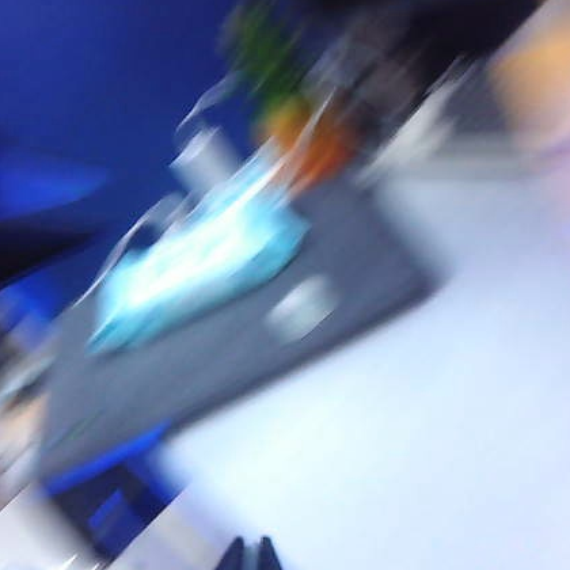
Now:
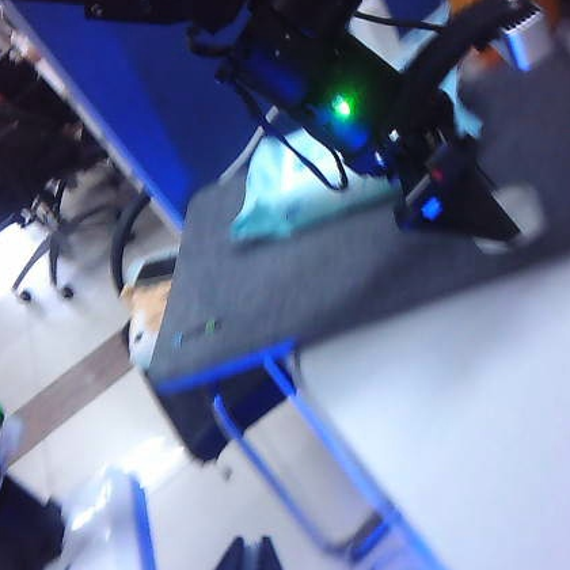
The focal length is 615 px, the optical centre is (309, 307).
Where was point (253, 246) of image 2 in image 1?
[115, 353]
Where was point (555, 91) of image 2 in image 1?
[352, 204]
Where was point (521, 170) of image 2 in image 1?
[330, 267]
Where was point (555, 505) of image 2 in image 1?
[366, 525]
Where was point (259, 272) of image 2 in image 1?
[122, 375]
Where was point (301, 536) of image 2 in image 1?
out of view
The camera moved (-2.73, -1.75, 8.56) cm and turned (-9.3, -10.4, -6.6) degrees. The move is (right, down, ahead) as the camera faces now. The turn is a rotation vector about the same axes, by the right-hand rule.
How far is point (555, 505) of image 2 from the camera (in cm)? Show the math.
In image 1: (366, 525)
Lens distortion: small
With the camera's turn undone = (366, 525) rotated by (9.3, 10.4, 6.6) degrees = (457, 434)
Disparity in x = 457 - 555 = -98 px
Pixels from centre = 457 - 309 = 148 px
Depth = (focal length · move right - pixels from centre · move ahead) / disparity = (615 · (-2.73) - 148 · 8.56) / (-98) = (-1678.95 - 1266.88) / (-98) = -2945.83 / (-98) = 30.1 cm
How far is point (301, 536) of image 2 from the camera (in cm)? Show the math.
In image 1: out of view, so can't triangulate
Depth ≈ 134.2 cm
